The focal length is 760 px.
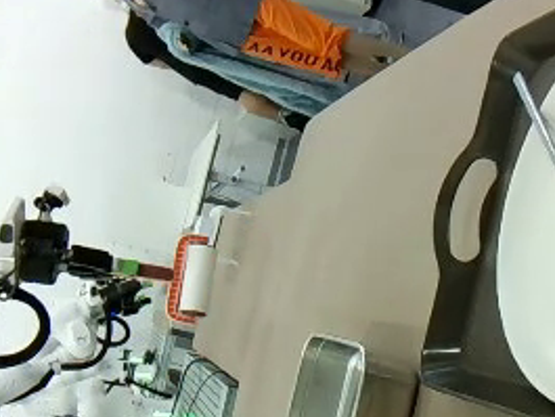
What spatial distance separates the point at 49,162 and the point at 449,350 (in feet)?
14.667

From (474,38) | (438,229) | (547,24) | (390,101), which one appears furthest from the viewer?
(390,101)

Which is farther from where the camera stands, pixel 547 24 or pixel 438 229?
pixel 438 229

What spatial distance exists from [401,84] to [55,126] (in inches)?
164.06

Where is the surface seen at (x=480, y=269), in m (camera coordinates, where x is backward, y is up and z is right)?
(-0.565, -0.045, 0.155)

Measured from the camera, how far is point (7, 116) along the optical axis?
4655 millimetres

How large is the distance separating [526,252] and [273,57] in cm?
294.6

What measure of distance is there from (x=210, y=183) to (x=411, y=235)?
12.449 feet

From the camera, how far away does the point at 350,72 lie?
338.7 cm

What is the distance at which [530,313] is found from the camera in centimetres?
45.7

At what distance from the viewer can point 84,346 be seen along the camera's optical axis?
7.498 ft

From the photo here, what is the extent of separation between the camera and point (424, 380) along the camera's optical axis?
1.796ft

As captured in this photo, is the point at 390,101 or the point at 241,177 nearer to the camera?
the point at 390,101

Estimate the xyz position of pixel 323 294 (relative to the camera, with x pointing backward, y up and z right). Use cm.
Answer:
(-94.4, -10.7, 5.7)

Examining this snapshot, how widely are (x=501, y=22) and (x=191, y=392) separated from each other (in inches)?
87.29

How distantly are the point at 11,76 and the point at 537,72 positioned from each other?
15.093 feet

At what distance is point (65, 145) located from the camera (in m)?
4.750

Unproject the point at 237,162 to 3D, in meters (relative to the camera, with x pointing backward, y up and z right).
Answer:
(-4.731, 0.288, -0.251)

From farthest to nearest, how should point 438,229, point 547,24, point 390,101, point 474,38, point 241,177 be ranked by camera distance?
point 241,177, point 390,101, point 474,38, point 438,229, point 547,24

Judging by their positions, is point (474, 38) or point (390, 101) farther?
point (390, 101)

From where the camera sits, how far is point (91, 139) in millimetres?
4790

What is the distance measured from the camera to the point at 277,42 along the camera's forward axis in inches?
130.18

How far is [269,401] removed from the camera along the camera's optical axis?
1.046 m
